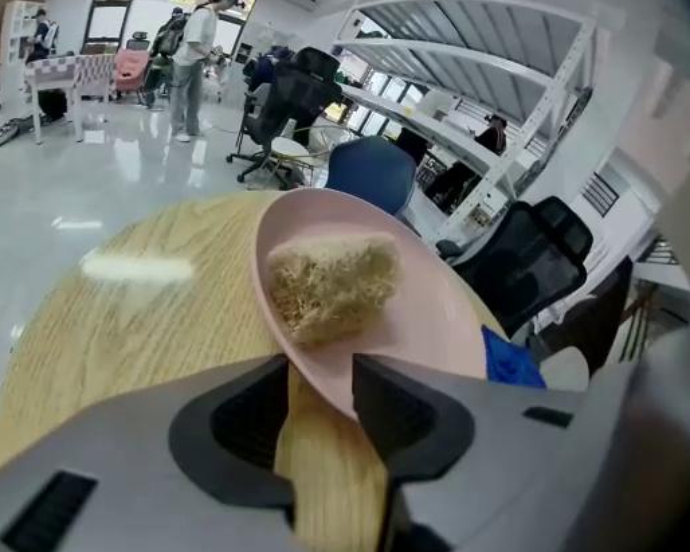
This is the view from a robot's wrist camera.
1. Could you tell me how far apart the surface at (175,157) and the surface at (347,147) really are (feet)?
5.4
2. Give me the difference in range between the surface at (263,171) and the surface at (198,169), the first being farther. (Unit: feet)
1.4
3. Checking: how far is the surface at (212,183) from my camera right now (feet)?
4.3
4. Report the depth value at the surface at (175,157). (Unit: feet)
4.2
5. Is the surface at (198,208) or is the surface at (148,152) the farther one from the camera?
surface at (148,152)
